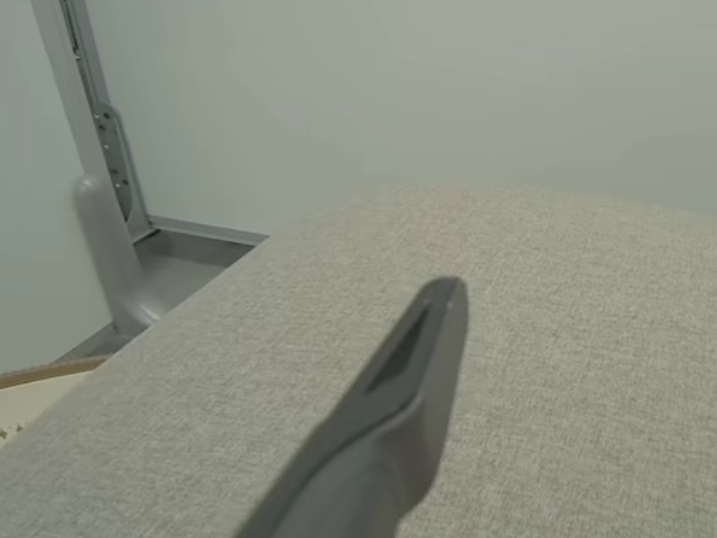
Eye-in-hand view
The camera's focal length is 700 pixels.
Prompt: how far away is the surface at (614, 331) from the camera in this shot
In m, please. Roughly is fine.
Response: 0.30m

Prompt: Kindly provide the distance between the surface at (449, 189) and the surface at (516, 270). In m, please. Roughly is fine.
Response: 0.13m

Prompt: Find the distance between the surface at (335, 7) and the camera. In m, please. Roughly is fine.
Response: 0.80m

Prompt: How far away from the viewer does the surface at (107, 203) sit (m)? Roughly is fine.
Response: 0.81m

